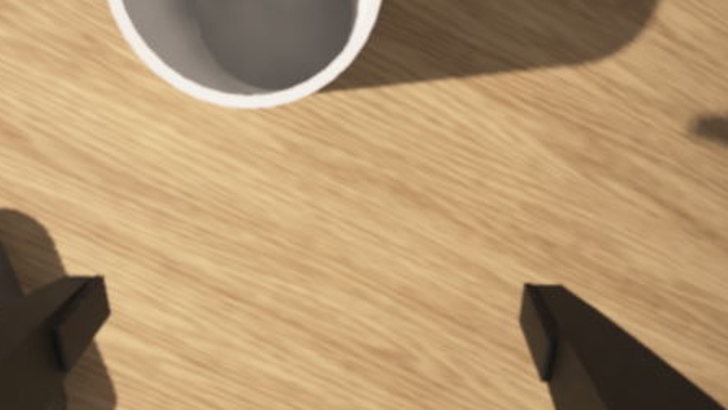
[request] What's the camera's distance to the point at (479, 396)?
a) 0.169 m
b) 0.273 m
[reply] b
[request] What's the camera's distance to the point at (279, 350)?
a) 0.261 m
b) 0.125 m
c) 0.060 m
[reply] a
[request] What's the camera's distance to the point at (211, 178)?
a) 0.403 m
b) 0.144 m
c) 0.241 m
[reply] c
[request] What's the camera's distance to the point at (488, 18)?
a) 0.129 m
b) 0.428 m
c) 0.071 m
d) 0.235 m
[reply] d
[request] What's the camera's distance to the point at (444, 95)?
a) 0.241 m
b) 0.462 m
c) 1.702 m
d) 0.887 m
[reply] a
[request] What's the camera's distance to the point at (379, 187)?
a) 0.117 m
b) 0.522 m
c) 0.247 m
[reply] c
